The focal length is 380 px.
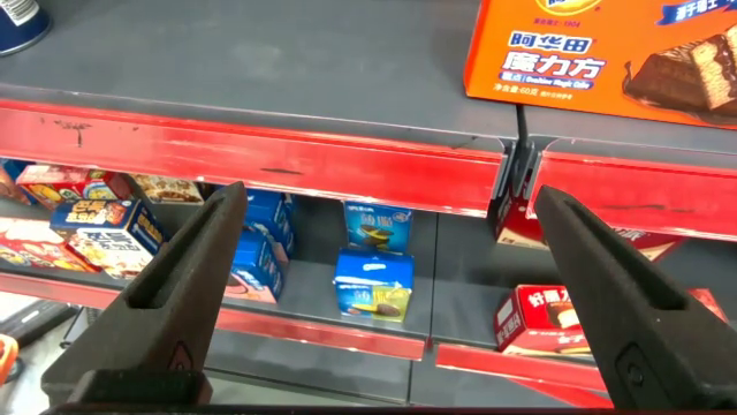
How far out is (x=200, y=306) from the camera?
9.1 centimetres

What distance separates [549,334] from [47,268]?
76.1 centimetres

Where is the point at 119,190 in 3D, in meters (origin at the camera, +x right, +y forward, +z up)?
(-0.416, 0.627, 0.027)

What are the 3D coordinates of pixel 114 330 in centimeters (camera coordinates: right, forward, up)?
(-4.9, 7.3, -2.4)

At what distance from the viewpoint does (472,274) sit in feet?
1.935

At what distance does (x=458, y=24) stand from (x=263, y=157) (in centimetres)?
16.6

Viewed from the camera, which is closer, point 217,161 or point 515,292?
point 217,161

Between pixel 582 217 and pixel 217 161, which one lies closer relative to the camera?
pixel 582 217

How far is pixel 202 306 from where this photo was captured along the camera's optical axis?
9.1 cm

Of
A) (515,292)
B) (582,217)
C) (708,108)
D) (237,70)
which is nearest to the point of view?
(582,217)

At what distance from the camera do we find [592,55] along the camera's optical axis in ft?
0.603

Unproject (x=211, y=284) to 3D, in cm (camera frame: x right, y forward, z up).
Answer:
(-4.0, 9.7, -2.0)

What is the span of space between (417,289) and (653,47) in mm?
458

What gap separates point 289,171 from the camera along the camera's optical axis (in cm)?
22.9

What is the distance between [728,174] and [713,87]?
44 mm

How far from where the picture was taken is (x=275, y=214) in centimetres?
53.5

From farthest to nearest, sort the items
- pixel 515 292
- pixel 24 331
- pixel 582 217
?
1. pixel 24 331
2. pixel 515 292
3. pixel 582 217

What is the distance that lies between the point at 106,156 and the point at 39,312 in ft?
3.783

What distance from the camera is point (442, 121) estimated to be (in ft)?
0.686

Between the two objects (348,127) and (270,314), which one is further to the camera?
(270,314)

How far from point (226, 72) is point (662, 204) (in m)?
0.271

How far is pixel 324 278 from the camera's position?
0.592 metres

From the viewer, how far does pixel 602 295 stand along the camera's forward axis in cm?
8.9
